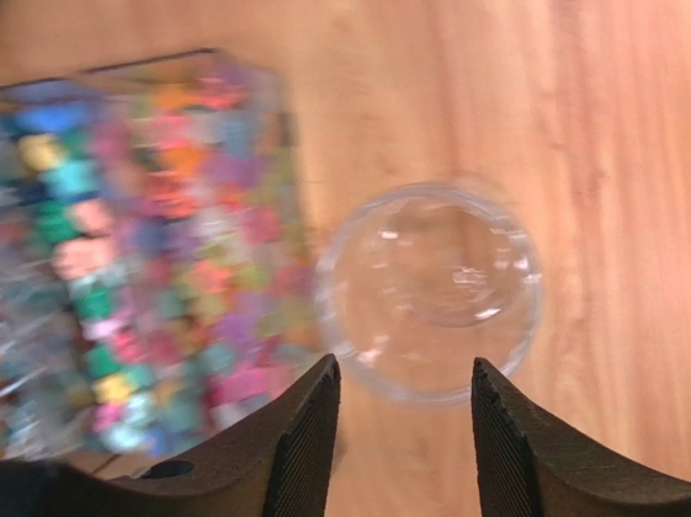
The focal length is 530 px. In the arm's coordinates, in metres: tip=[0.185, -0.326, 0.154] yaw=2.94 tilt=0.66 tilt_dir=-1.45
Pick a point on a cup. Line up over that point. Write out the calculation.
Cup: pixel (430, 289)
Spot straight below the gripper: (472, 266)
Error right in the picture ≈ -0.023 m
Error up in the picture ≈ -0.014 m
Picture right, in the arm's axes = (cos(yaw), sin(yaw)) = (cos(2.94), sin(2.94)) = (-0.980, 0.200)
Picture up, in the arm's axes = (-sin(yaw), cos(yaw)) = (-0.200, -0.980)
Move = error right × picture right + error up × picture up = -0.023 × (-0.980, 0.200) + (-0.014) × (-0.200, -0.980) = (0.025, 0.009) m
Goal = tip + move = (0.185, -0.326) + (0.025, 0.009) = (0.210, -0.317) m
Length of the move = √(0.025² + 0.009²) = 0.027 m
Lined up before moving (within 0.02 m)? 0.027 ≥ 0.02, so no
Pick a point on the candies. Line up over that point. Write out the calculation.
Candies: pixel (159, 246)
Spot straight below the gripper: (472, 266)
Error right in the picture ≈ -0.183 m
Error up in the picture ≈ 0.005 m
Picture right, in the arm's axes = (cos(yaw), sin(yaw)) = (cos(2.94), sin(2.94)) = (-0.980, 0.200)
Picture up, in the arm's axes = (-sin(yaw), cos(yaw)) = (-0.200, -0.980)
Move = error right × picture right + error up × picture up = -0.183 × (-0.980, 0.200) + 0.005 × (-0.200, -0.980) = (0.178, -0.042) m
Goal = tip + move = (0.185, -0.326) + (0.178, -0.042) = (0.363, -0.368) m
Length of the move = √(0.178² + (-0.042)²) = 0.183 m
Lined up before moving (within 0.02 m)? 0.183 ≥ 0.02, so no
